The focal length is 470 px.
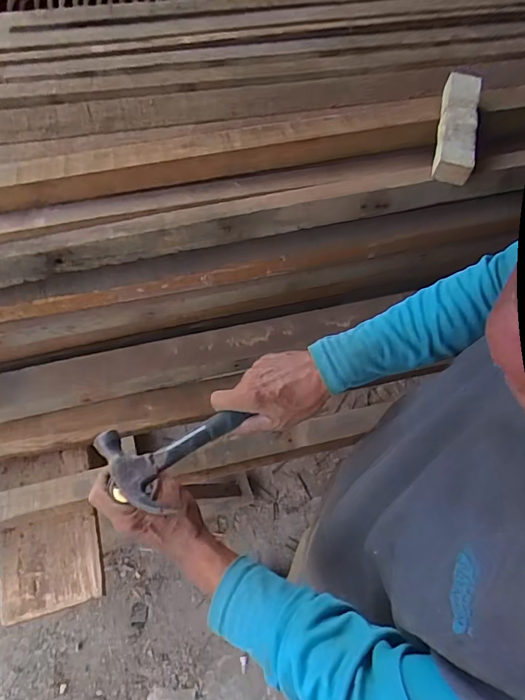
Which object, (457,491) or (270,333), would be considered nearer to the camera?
(457,491)

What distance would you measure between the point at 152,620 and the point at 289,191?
1.140m

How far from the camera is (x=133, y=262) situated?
2.056 feet

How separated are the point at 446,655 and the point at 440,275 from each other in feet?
2.027

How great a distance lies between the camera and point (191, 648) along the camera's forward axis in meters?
1.201

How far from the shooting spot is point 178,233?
2.012 ft

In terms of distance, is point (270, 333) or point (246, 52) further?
point (246, 52)

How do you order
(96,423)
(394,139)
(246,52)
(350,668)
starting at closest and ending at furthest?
1. (350,668)
2. (96,423)
3. (394,139)
4. (246,52)

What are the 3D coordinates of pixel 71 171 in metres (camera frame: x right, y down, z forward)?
(-0.265, -0.248, 0.648)

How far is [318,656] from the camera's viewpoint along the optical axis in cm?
40.4

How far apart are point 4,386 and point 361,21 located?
1023 millimetres

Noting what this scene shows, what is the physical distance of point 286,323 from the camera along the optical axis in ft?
2.359

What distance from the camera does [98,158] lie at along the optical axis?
2.207ft

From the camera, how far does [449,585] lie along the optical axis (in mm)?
288

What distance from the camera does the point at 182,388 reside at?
71.6 cm

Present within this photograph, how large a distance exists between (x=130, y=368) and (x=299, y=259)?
0.299 m

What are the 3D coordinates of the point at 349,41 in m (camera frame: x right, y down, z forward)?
(0.180, -0.637, 0.961)

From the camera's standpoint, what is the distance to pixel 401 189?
67.1 cm

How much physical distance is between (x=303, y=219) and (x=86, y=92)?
44.5cm

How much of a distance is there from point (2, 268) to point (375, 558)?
0.545 metres

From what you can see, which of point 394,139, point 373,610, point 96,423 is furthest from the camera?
point 394,139

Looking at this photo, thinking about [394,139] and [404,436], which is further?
[394,139]

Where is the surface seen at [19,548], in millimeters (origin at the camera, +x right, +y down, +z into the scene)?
(-327, 267, 627)
